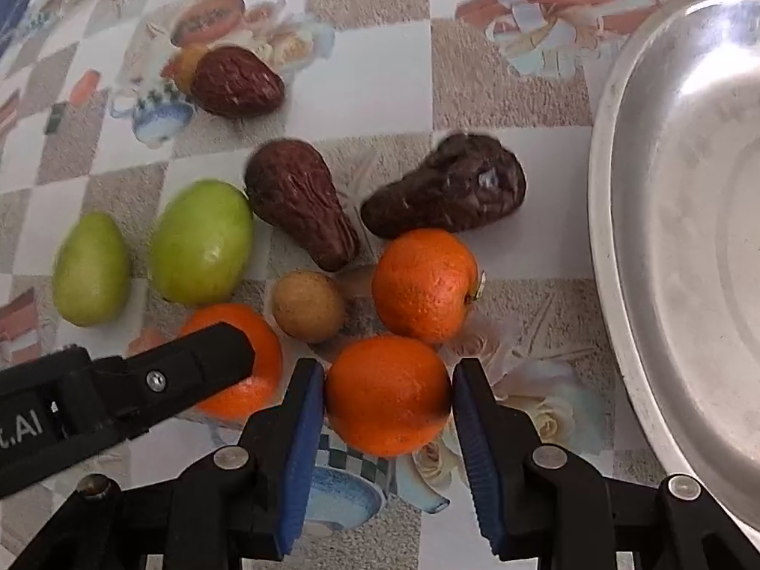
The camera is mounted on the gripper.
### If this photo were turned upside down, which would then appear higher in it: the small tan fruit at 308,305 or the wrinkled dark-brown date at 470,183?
the small tan fruit

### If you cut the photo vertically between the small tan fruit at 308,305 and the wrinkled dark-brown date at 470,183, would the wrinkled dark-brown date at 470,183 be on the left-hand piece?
no

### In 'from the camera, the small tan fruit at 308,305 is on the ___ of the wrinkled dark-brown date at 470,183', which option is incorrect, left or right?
right

